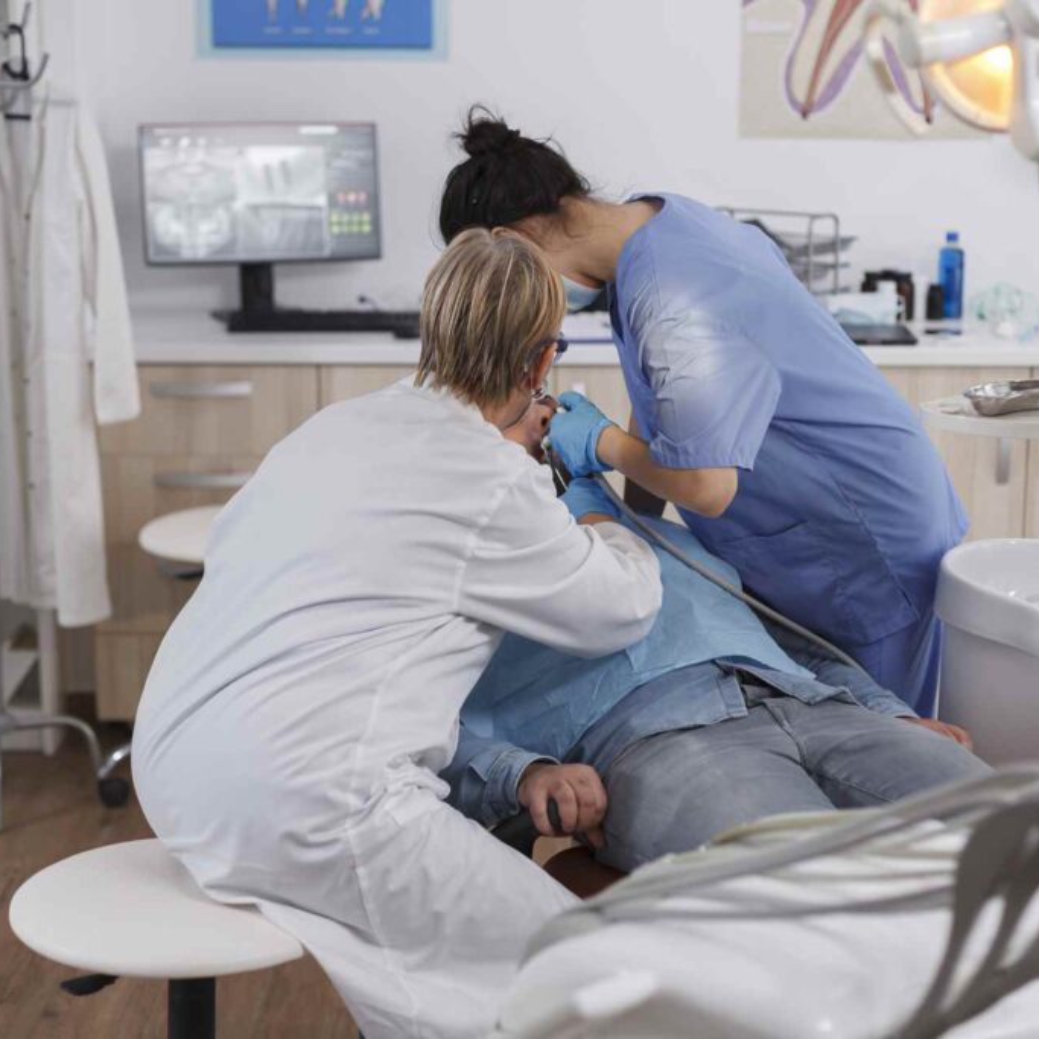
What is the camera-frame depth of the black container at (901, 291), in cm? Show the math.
Opposite edges: (864, 273), (915, 310)
Physical span parallel to the image plane ≈ 14.0 cm
Apparent span = sqrt((915 - 864)^2 + (310 - 273)^2) = 63 px
Focal length ≈ 1770 px
Distance from the camera = focal length * physical span / apparent span = 1770 * 14.0 / 63 = 393.3 cm
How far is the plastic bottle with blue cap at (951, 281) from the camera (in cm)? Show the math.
Opposite edges: (951, 230), (951, 321)
Physical span parallel to the image plane ≈ 20.1 cm
Apparent span = 321 - 230 = 91 px
Distance from the camera = focal length * physical span / apparent span = 1770 * 20.1 / 91 = 391.0 cm
